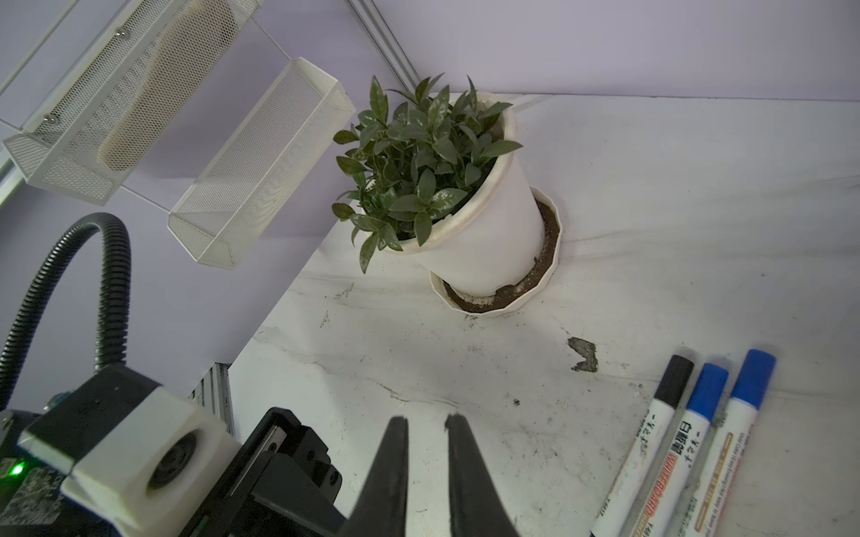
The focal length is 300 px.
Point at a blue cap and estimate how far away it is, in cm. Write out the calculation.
Location: (754, 377)
Edges: (745, 401), (763, 351)
Apparent span = √((763 - 745)² + (401 - 351)²) = 53 px
Physical span ≈ 3.3 cm
Distance = focal length · physical span / apparent span = 300 · 3.3 / 53 = 18.7 cm
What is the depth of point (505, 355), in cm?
30.5
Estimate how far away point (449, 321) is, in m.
0.36
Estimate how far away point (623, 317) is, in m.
0.26
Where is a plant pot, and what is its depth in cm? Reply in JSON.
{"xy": [479, 250], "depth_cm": 25.9}
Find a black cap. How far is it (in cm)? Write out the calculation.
Location: (676, 375)
Edges: (665, 402), (684, 358)
Apparent span = √((684 - 665)² + (402 - 358)²) = 48 px
Physical span ≈ 3.3 cm
Distance = focal length · physical span / apparent span = 300 · 3.3 / 48 = 20.6 cm
